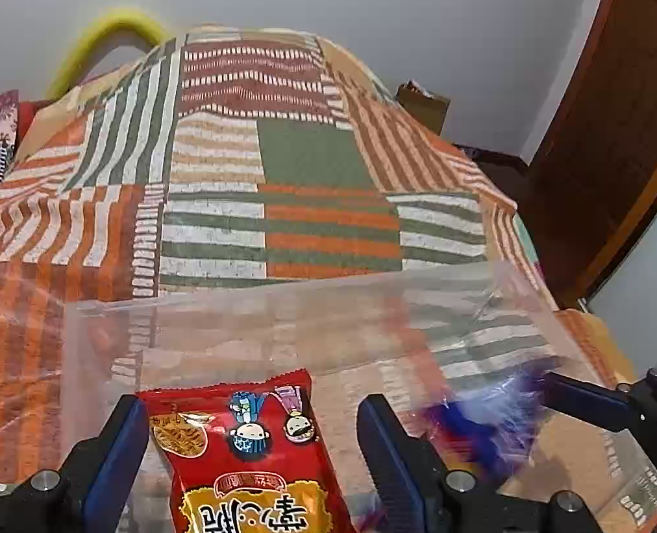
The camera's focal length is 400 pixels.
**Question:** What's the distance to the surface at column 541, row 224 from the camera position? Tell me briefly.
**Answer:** Around 189.2 cm.

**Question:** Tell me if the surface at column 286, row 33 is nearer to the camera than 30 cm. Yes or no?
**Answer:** No

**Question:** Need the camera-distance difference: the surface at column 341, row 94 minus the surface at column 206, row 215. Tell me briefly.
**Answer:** Just about 19.1 cm.

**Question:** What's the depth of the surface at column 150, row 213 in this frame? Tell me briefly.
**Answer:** 27.1 cm, roughly.

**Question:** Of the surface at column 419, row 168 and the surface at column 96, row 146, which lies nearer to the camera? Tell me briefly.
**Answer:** The surface at column 96, row 146 sits closer.

